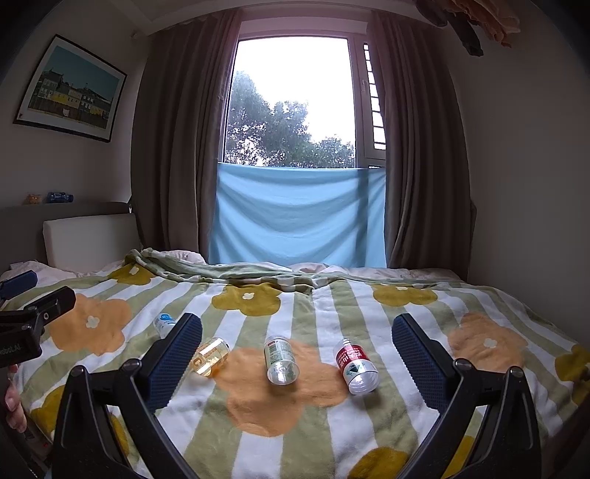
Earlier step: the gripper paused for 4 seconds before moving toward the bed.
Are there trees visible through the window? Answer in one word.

Yes

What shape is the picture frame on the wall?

Rectangular

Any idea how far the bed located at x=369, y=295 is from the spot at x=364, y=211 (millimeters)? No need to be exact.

It's about 735 mm.

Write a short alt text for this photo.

A robot gripper faces a bed with a striped, floral cover and several containers lying on it, with a curtained window behind.

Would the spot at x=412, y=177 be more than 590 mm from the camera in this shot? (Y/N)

Y

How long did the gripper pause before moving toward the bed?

The gripper paused for 4 seconds.

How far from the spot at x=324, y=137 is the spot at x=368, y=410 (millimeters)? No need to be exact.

Just about 1416 mm.

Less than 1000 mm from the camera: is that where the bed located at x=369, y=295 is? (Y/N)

Y

